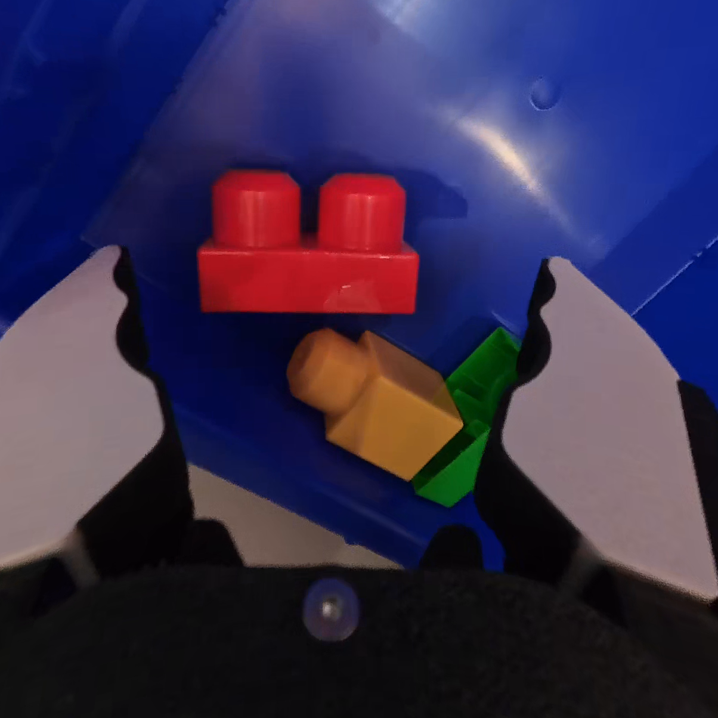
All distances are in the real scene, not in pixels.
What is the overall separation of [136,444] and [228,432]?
76mm

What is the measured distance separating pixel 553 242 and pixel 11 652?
0.177 m

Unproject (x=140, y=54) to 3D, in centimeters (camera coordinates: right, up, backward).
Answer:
(-4.9, 6.8, -9.5)

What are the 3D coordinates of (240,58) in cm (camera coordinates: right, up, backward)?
(-3.5, 8.8, -12.7)

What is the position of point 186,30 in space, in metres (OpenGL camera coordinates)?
(-0.044, 0.083, -0.108)

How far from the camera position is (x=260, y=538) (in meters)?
0.246

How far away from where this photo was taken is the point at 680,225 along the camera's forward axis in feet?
0.578

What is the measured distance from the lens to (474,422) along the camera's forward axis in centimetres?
18.1

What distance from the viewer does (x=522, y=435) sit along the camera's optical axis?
7.7 cm

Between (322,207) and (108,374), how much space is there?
0.259 feet

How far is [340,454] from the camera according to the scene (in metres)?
0.175

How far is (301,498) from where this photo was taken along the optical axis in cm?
16.1

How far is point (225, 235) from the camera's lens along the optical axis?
0.132 m

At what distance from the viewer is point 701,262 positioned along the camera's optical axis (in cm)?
18.2

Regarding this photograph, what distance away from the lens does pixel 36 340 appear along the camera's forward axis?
0.282 feet

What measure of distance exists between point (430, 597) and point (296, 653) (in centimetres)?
1.5
